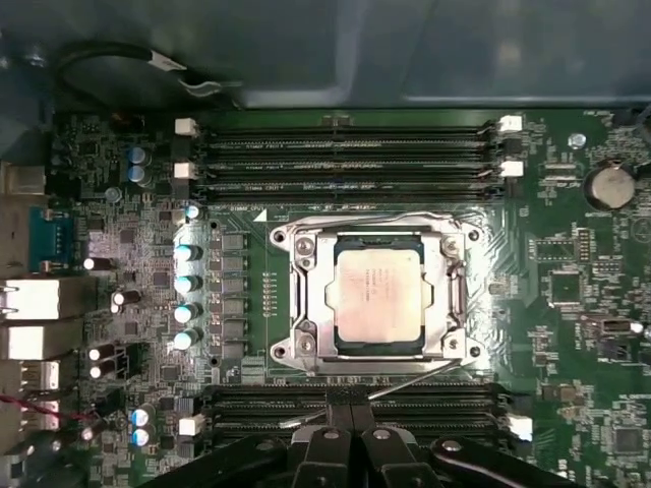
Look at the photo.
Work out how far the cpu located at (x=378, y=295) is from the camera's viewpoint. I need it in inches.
Around 7.4 in

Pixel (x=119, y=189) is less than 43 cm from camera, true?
Yep

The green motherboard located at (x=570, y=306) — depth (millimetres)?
Around 195 mm

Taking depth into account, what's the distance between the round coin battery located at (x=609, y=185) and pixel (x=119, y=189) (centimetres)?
Around 23.6 cm

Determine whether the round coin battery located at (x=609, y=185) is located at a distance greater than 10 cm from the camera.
Yep

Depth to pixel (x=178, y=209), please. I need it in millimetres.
Around 196 mm

